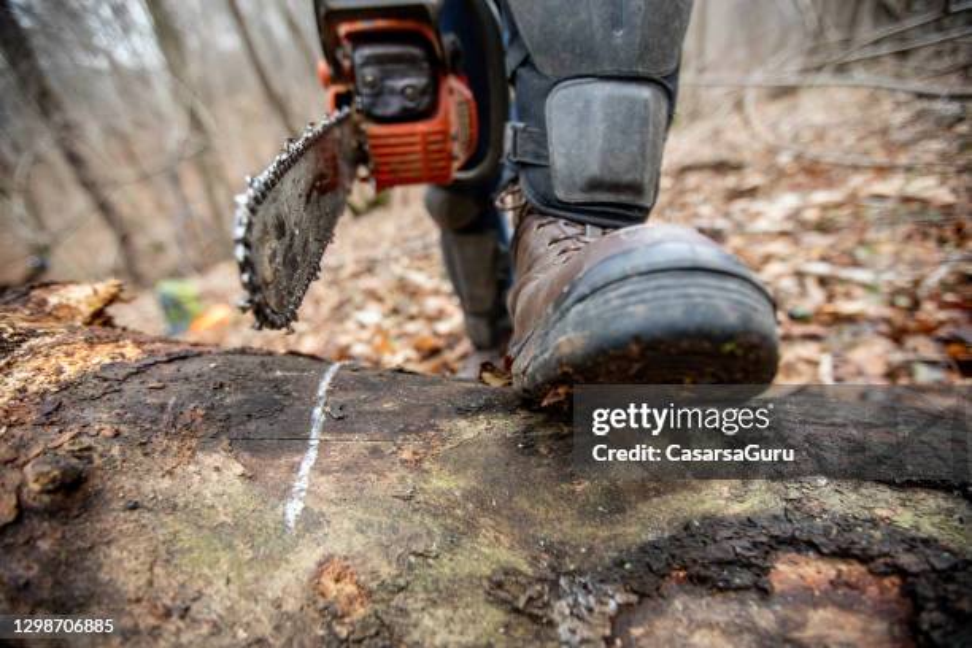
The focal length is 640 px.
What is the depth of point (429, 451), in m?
0.36
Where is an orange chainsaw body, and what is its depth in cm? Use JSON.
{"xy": [408, 137], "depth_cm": 54.1}
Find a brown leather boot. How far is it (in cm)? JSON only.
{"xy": [632, 307], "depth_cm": 29.3}
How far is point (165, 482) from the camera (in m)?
0.32
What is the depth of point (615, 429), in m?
0.36
